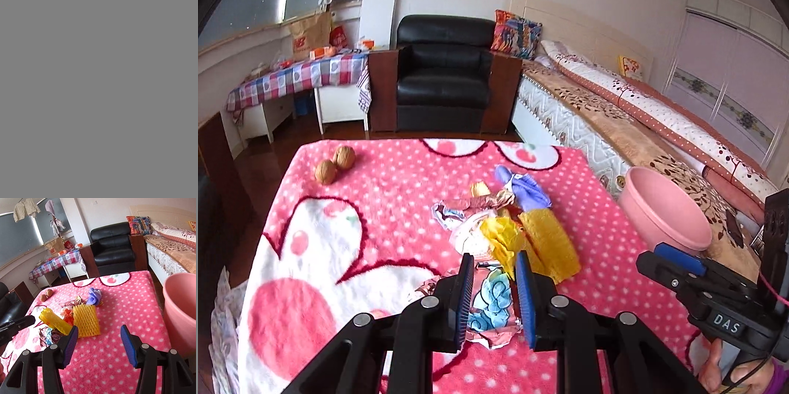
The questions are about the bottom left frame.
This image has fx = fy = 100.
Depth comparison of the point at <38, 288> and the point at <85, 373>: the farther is the point at <38, 288>.
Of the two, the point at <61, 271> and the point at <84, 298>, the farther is the point at <61, 271>.
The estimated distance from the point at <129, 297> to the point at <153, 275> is 115 cm.
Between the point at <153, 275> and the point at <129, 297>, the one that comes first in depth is the point at <129, 297>.
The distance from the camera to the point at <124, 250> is 123 cm.
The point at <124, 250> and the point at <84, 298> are 117 cm apart.
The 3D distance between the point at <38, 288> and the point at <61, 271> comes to 65 cm.
